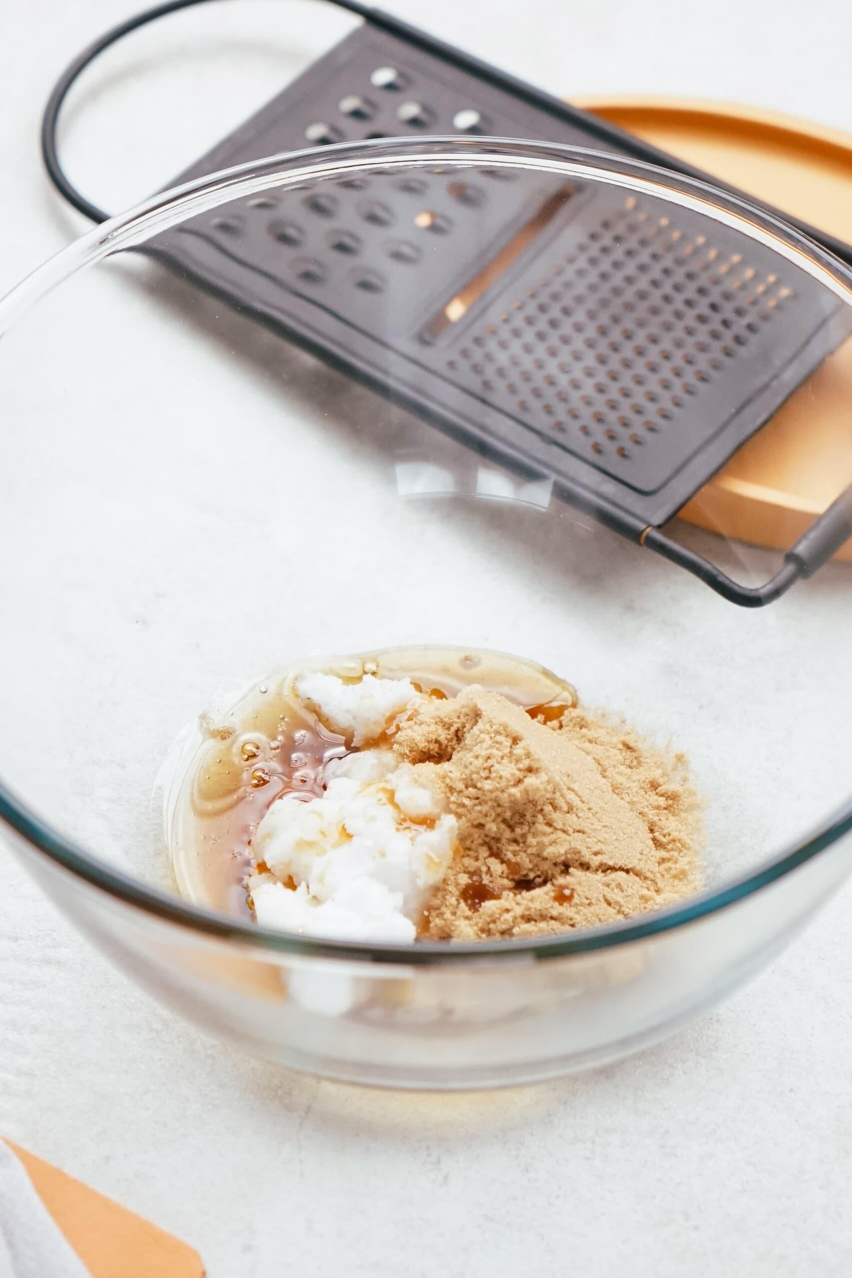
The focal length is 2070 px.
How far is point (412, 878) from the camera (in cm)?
53.8
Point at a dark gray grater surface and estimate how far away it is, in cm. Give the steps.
Position in the image: (562, 312)
Endpoints: (209, 154), (771, 409)
Size in pixels = √((771 - 209)² + (409 - 154)²) = 617 px
Real size ≈ 19.1 cm
Depth = focal length × real size / size in pixels = 2070 × 19.1 / 617 = 64.1 cm
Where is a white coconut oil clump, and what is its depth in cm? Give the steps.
Position in the image: (353, 829)
Endpoints: (335, 937), (381, 679)
Size in pixels = √((381 - 335)² + (937 - 679)²) = 262 px
Real size ≈ 6.9 cm
Depth = focal length × real size / size in pixels = 2070 × 6.9 / 262 = 54.5 cm
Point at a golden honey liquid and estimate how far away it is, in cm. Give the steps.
Position in the image: (301, 754)
Endpoints: (170, 831), (520, 658)
Size in pixels = √((520 - 170)² + (831 - 658)²) = 390 px
Real size ≈ 11.2 cm
Depth = focal length × real size / size in pixels = 2070 × 11.2 / 390 = 59.4 cm
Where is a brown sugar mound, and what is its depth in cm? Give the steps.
Position in the image: (550, 818)
Endpoints: (394, 749), (696, 872)
Size in pixels = √((696 - 394)² + (872 - 749)²) = 326 px
Real size ≈ 8.6 cm
Depth = focal length × real size / size in pixels = 2070 × 8.6 / 326 = 54.6 cm
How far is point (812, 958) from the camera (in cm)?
57.8
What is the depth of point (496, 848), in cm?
54.4
